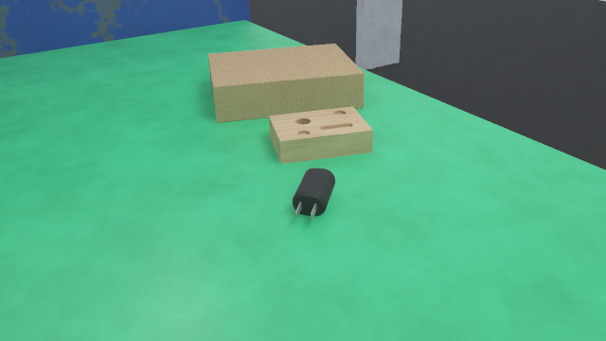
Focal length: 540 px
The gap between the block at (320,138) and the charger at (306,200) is 0.054 meters.
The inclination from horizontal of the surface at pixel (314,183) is 2 degrees.
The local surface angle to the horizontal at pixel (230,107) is 90 degrees.
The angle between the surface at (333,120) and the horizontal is 2 degrees.
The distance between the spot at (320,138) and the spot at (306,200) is 0.109 meters.
